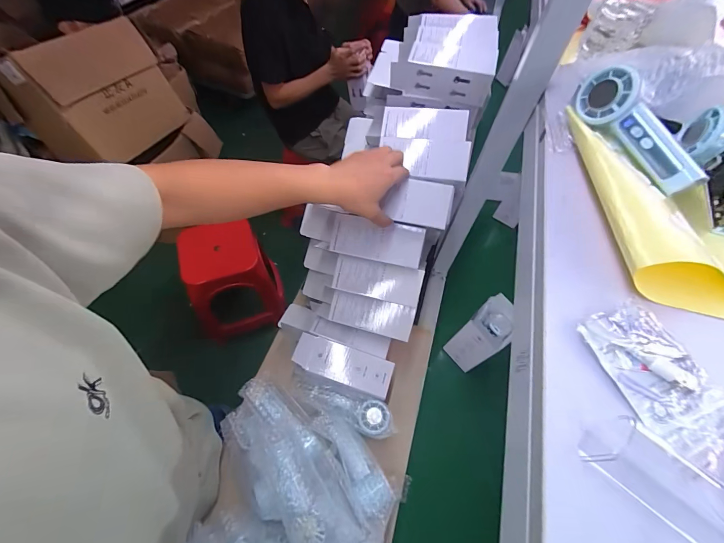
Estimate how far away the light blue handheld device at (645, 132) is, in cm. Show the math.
Opposite edges: (593, 74), (675, 194)
Actual size ≈ 14.9 cm
Size in pixels = √((675 − 593)² + (194 − 74)²) = 145 px
Focal length ≈ 310 px
Distance from the camera = focal length × actual size ÷ size in pixels = 310 × 14.9 ÷ 145 = 31.9 cm
